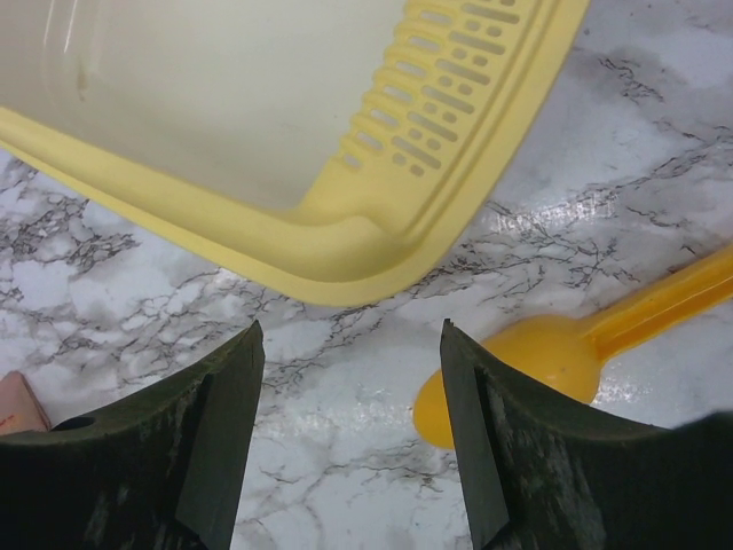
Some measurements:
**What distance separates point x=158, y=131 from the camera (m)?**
0.327 metres

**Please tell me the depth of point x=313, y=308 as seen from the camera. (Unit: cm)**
30.9 centimetres

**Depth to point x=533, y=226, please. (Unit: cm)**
27.3 centimetres

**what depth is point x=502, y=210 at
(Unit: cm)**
27.6 centimetres

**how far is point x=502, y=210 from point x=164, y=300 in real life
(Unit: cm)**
25.0 centimetres

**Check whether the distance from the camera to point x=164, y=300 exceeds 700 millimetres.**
No

